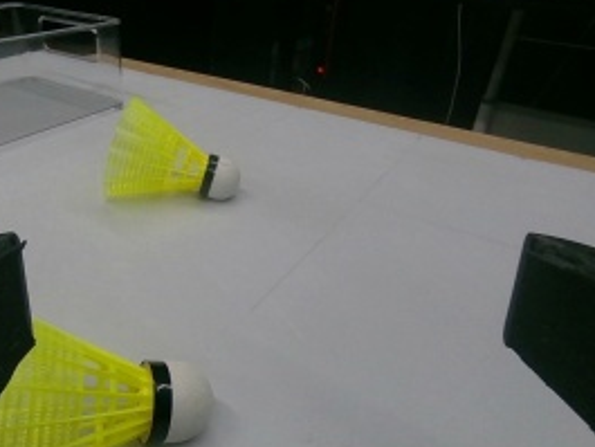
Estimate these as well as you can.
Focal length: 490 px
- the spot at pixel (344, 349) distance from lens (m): 0.210
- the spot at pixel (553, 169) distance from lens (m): 0.400
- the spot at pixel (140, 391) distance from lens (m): 0.145
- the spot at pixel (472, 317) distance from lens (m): 0.238
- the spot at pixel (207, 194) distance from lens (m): 0.296
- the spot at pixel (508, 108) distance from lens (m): 1.439
